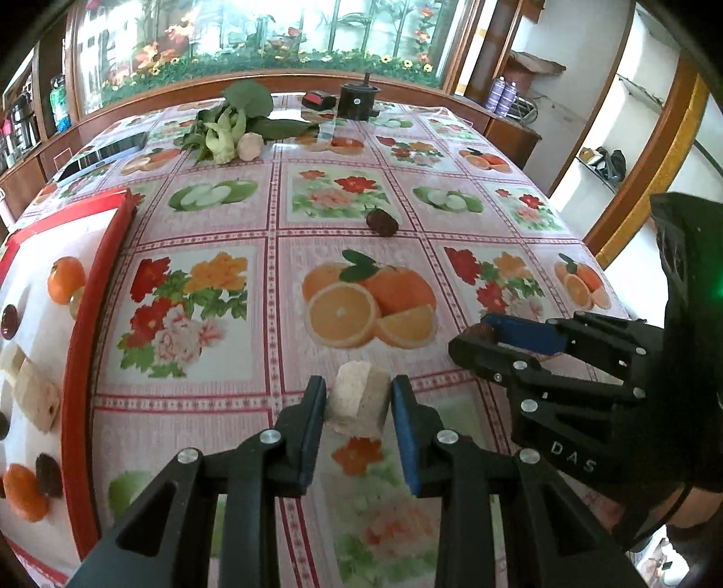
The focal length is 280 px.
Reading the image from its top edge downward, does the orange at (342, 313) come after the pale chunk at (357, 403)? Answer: No.
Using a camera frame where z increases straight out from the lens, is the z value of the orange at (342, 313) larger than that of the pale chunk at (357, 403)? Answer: Yes.
